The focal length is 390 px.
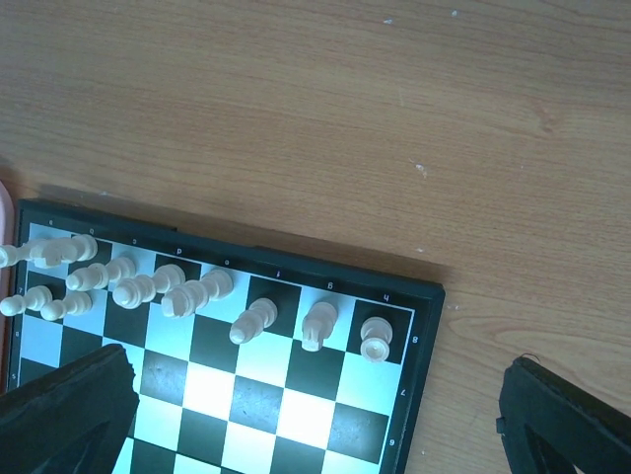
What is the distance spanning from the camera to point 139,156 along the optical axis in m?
0.253

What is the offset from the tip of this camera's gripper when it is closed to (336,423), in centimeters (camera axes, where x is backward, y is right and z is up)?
(-13.1, 1.1, -7.6)

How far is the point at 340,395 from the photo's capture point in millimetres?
224

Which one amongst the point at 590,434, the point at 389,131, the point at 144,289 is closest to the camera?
the point at 590,434

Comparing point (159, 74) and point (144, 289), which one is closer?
point (144, 289)

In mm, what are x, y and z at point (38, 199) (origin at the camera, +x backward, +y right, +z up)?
(-272, -197, 26)

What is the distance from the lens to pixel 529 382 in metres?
0.080

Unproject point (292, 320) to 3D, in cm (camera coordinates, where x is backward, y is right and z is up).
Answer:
(-22.6, -1.4, -4.9)

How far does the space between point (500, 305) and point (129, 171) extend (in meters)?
0.246

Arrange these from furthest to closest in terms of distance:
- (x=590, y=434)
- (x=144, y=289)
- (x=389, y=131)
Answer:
(x=389, y=131) > (x=144, y=289) > (x=590, y=434)

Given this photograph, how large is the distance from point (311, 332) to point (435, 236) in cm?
9.1

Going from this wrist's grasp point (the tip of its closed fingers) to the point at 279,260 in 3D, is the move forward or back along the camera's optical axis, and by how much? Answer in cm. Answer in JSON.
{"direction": "forward", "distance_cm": 12.9}

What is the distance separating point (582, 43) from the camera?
19.8 centimetres

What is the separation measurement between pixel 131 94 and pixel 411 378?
9.74 inches

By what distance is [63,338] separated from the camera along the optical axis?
0.260 meters

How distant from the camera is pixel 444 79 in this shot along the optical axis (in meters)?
0.212

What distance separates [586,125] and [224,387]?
253 mm

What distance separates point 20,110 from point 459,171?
0.298m

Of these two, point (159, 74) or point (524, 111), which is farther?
point (159, 74)

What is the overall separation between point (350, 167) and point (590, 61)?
5.30 inches

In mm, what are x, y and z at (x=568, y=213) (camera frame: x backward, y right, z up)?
(-206, 136, 12)

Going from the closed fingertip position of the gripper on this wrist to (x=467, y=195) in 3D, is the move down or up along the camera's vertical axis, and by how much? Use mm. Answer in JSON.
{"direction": "up", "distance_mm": 57}

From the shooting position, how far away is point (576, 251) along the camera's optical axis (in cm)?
20.7

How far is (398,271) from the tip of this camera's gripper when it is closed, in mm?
140

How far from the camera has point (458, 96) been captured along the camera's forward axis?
21.2 cm

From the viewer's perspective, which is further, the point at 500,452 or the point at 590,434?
the point at 500,452

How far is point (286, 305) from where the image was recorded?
0.225 meters
